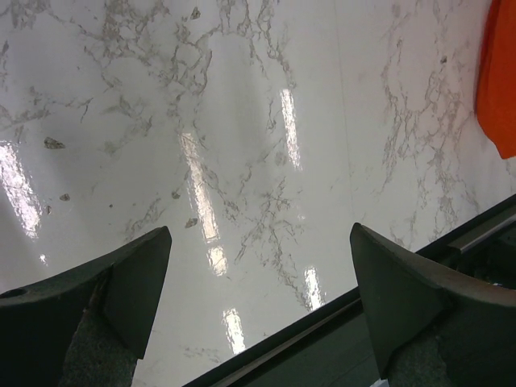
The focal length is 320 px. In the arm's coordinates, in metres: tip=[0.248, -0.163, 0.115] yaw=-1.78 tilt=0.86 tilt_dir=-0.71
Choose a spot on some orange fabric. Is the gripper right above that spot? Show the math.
Orange fabric: at (497, 76)
Spot straight below the gripper: (192, 200)
Gap right in the image ≈ 0.394 m
Gap up in the image ≈ 0.130 m
Image right, in the arm's axes = (cos(yaw), sin(yaw)) = (cos(-1.78), sin(-1.78)) = (-0.208, -0.978)
Image up, in the arm's axes = (-sin(yaw), cos(yaw)) = (0.978, -0.208)
Move = gap right × image right + gap up × image up = 0.394 × (-0.208, -0.978) + 0.130 × (0.978, -0.208) = (0.045, -0.412) m
Goal = tip + move = (0.248, -0.163) + (0.045, -0.412) = (0.293, -0.575) m
Length of the move = √(0.045² + (-0.412)²) = 0.414 m
Lined up (within 0.02 m)? 0.414 ≥ 0.02, so no
